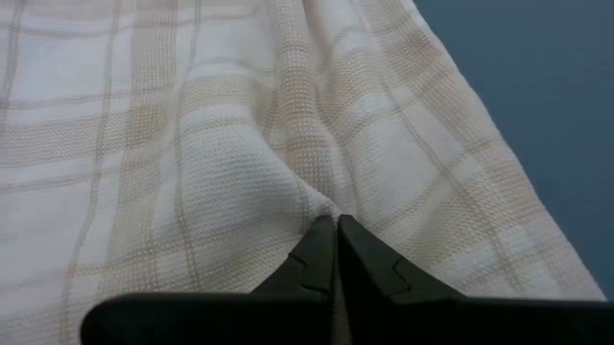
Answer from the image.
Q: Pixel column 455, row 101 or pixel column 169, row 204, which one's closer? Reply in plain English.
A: Pixel column 169, row 204 is the nearer one.
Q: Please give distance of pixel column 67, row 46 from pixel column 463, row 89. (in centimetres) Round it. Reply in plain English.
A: Somewhere around 18 cm.
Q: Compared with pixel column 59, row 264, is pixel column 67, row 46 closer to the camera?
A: no
